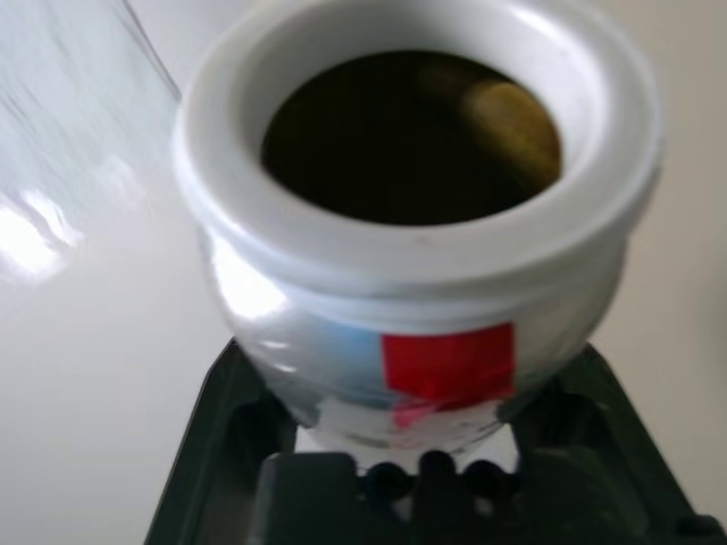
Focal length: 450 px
Q1. What is the depth value of the surface at (320, 481)?
A1. 6 cm

Q2. What's the distance to the surface at (569, 430) from the camera position?
A2. 8 cm

Q3. Work out how far the surface at (569, 430) is from the surface at (320, 481).
A3. 5 cm

Q4. camera to the surface at (602, 371) distance pls
A4. 8 cm

Q5. How far away from the viewer does the surface at (652, 519) sit?
A5. 6 cm

